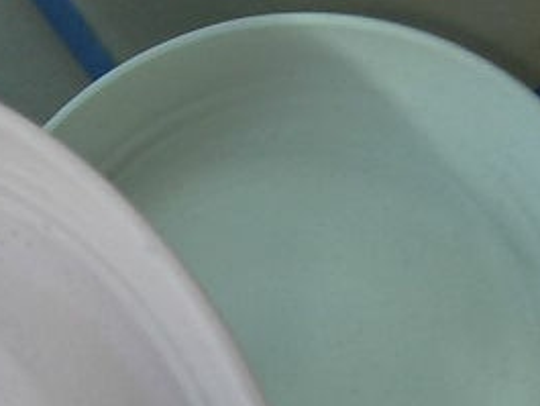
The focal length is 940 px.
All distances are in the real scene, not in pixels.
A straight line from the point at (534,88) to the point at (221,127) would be 3.6 inches long.
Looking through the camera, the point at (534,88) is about 11.1 inches away.
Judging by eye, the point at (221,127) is 10.8 inches from the camera.
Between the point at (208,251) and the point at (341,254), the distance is 1.5 inches.
